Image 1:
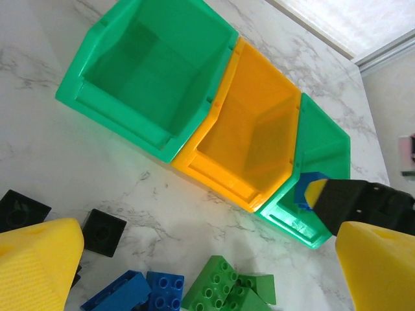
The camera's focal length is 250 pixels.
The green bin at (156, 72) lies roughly 0.270 m from the fingertips.
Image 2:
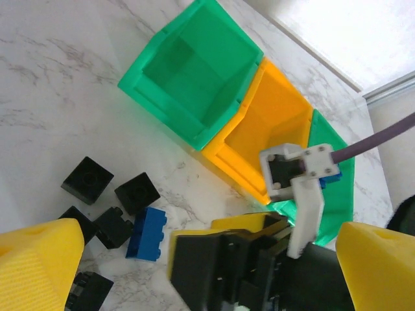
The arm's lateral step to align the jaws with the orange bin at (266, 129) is 0.097 m right.
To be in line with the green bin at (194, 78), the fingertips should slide 0.025 m left.
